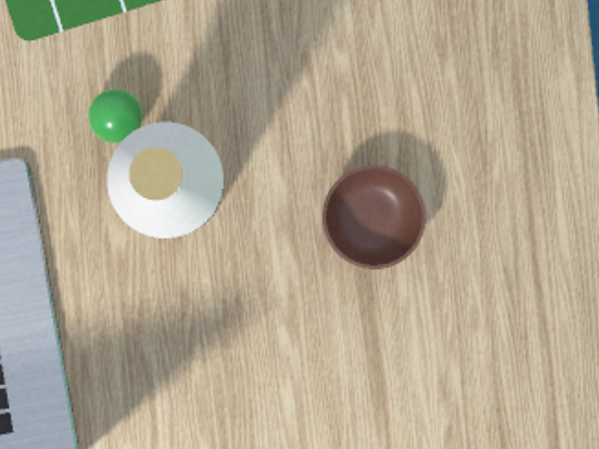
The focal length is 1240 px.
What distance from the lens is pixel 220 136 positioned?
998 millimetres

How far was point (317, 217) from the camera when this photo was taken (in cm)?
100.4

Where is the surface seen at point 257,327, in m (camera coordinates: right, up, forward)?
(-0.034, -0.082, 1.001)

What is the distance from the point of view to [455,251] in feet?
3.315

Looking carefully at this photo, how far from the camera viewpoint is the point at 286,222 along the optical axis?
3.288 ft

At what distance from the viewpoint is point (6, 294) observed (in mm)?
977

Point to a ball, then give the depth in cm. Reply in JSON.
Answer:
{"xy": [114, 114], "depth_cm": 95.1}

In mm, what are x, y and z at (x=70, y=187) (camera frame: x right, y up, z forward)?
(-183, 29, 991)

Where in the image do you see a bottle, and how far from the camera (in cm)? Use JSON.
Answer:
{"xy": [165, 180], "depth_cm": 69.6}

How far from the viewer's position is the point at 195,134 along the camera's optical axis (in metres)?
0.805

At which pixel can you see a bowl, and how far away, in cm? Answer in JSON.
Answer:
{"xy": [374, 217], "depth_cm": 100.2}

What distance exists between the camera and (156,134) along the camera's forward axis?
2.587 ft

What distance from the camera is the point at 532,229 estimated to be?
1014 mm
